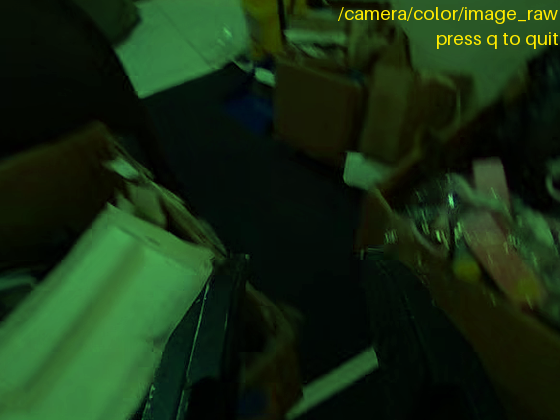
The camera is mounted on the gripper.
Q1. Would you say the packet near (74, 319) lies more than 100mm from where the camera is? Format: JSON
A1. {"result": true}

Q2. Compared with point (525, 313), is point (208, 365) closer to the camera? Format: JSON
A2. {"result": true}

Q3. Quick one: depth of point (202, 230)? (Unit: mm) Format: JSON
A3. {"result_mm": 323}

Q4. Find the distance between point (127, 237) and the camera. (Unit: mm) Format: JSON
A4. {"result_mm": 324}

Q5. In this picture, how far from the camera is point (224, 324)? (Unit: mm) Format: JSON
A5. {"result_mm": 76}

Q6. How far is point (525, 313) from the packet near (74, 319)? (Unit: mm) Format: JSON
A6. {"result_mm": 493}

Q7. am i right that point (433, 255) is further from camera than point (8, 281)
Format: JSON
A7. {"result": true}

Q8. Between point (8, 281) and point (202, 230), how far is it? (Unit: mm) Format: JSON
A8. {"result_mm": 208}

